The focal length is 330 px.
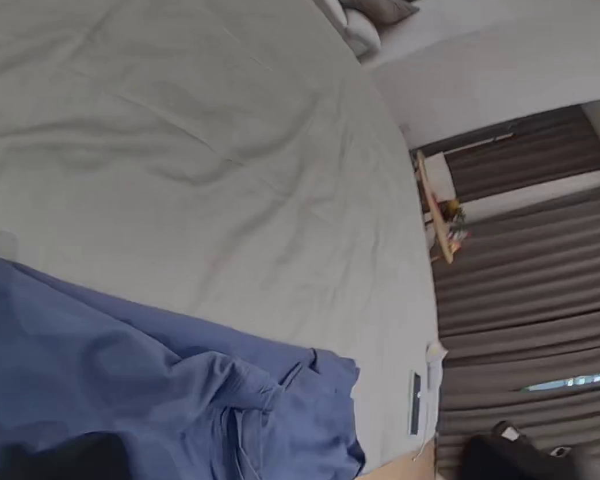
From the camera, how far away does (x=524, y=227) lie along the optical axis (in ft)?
9.37

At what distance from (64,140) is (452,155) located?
4110 millimetres

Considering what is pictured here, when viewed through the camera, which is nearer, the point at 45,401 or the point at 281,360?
the point at 45,401

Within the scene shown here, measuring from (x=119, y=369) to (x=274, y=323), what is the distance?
0.17 metres

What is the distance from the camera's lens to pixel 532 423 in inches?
80.35

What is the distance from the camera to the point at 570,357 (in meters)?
2.09

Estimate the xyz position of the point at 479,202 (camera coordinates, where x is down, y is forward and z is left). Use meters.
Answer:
(-0.443, 3.165, -1.907)

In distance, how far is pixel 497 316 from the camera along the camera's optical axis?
2681 millimetres

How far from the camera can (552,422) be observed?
193.5cm

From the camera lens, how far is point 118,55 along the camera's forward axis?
228mm

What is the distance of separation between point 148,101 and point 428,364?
0.79m

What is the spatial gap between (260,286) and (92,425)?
0.19 meters

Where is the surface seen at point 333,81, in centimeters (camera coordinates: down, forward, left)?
(-34.5, 65.9, -7.1)

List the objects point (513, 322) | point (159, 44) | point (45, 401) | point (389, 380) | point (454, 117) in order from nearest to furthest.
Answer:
1. point (45, 401)
2. point (159, 44)
3. point (389, 380)
4. point (454, 117)
5. point (513, 322)

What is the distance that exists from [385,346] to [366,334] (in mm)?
76

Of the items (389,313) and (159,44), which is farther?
(389,313)

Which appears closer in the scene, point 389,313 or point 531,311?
point 389,313

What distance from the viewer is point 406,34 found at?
1.76 m

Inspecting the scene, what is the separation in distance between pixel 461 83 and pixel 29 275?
7.462 ft

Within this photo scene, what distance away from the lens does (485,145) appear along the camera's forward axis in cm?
341.2

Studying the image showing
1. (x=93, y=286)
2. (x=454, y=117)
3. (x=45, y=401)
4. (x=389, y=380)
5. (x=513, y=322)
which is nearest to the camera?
(x=45, y=401)

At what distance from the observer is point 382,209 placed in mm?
677

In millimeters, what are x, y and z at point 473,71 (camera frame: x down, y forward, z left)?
(-1081, 1698, -1058)
